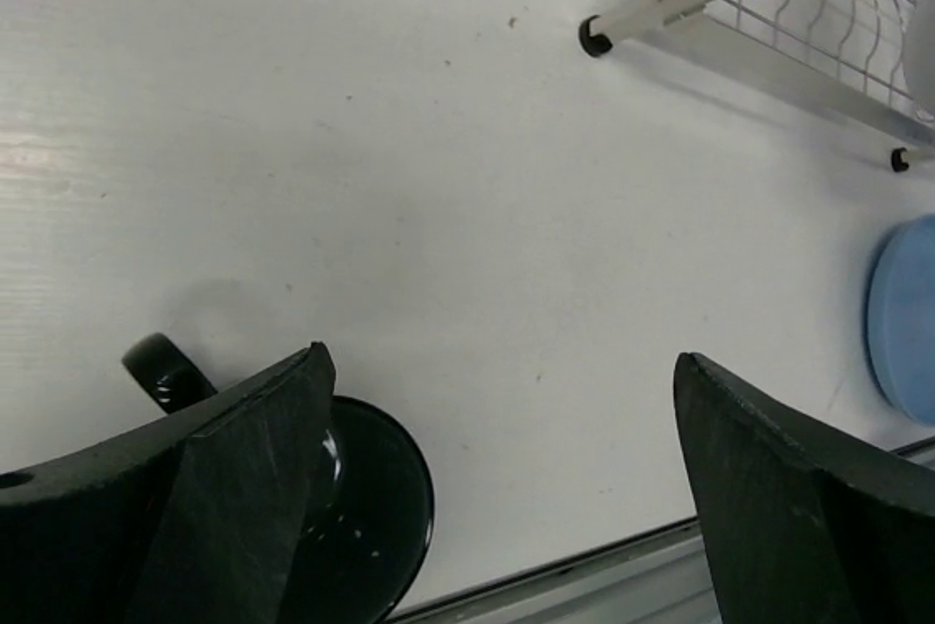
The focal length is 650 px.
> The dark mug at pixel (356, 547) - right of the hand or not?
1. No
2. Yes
1
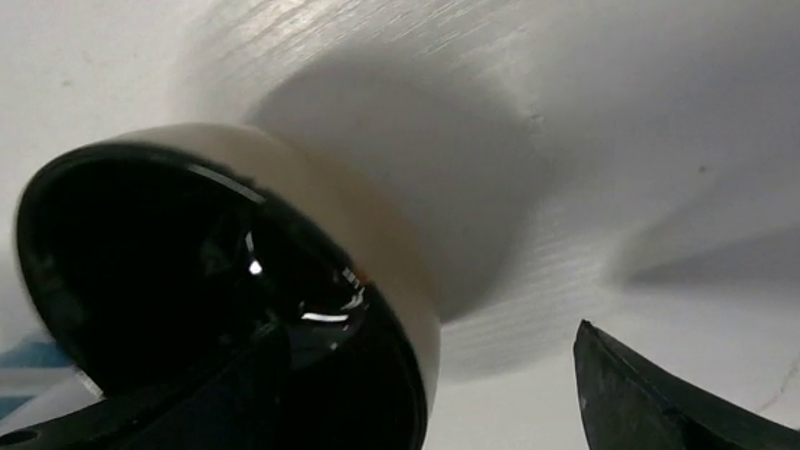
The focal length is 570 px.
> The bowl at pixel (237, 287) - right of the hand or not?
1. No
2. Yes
1
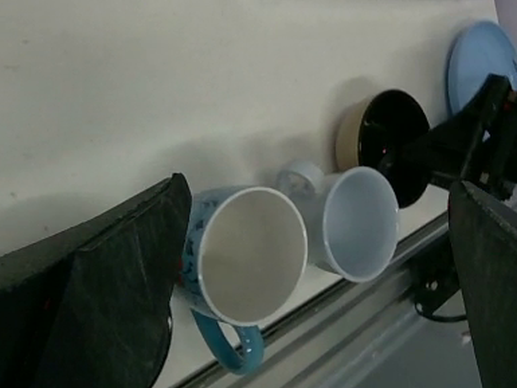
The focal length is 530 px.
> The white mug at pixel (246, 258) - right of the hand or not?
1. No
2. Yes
1
